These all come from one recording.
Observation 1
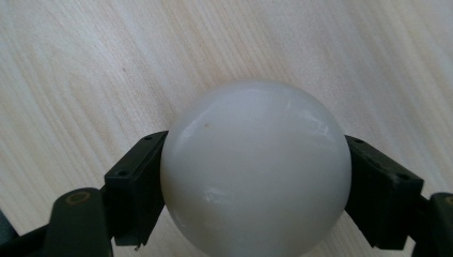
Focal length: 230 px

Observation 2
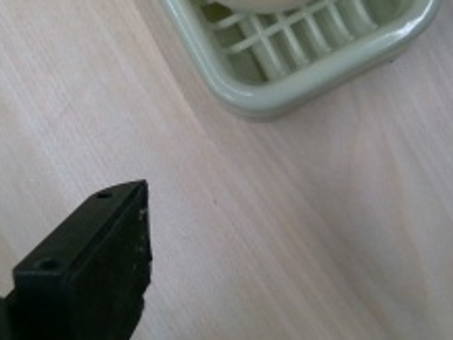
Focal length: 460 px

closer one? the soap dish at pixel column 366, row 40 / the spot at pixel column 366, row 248 The soap dish at pixel column 366, row 40, it seems.
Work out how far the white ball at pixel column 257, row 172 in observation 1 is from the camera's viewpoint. Maybe 71 millimetres.
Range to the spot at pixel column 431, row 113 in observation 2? I'd estimate 172 millimetres.
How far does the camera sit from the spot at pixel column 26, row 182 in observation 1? It's 118 millimetres away.
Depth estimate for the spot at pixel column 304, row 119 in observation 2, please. Estimated at 178 millimetres.
